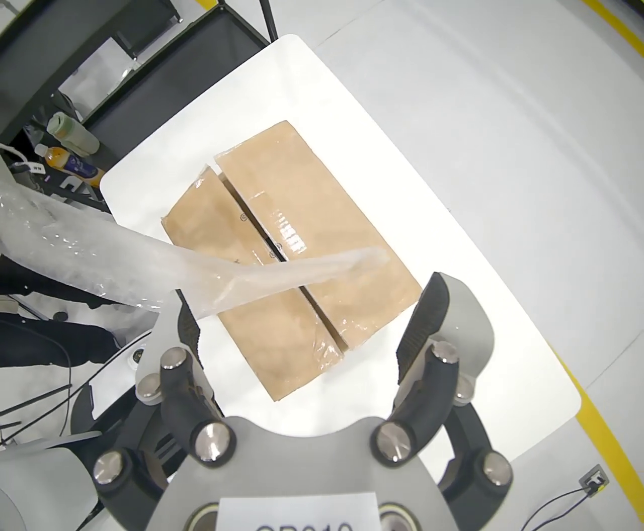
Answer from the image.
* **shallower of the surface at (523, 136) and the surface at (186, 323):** the surface at (186, 323)
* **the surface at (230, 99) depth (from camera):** 542 mm
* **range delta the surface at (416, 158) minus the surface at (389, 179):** 627 mm
